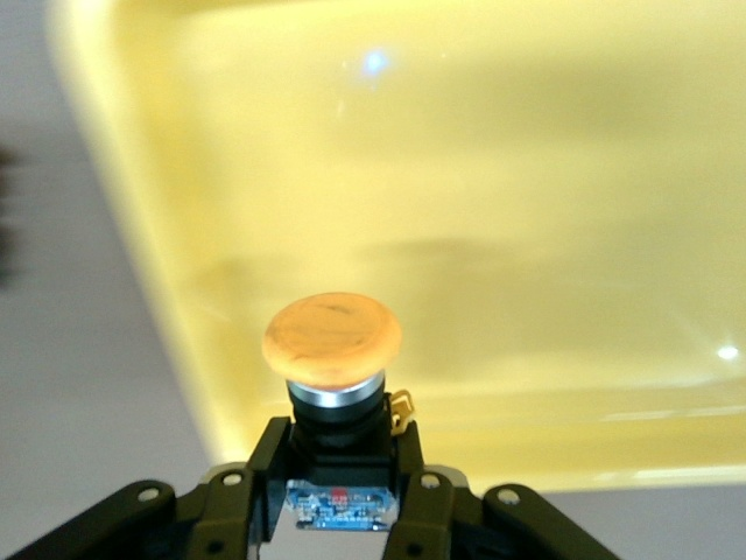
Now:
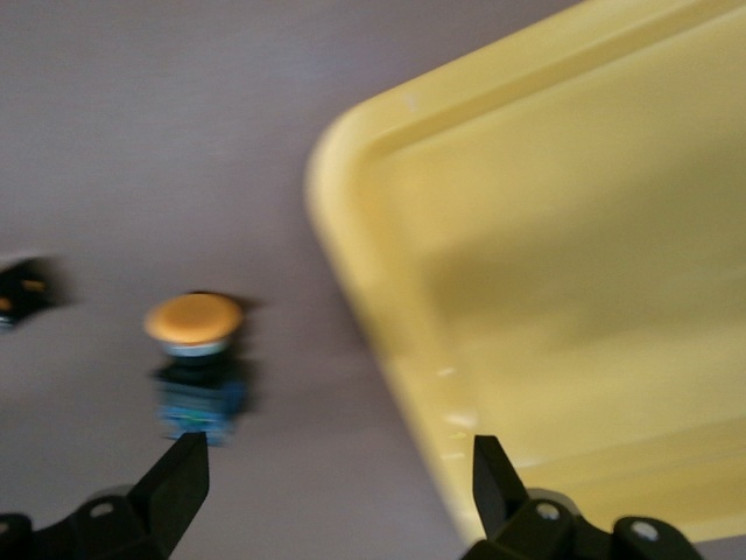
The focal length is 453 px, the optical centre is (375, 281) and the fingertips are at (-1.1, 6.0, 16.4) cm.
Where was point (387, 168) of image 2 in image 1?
[182, 29]
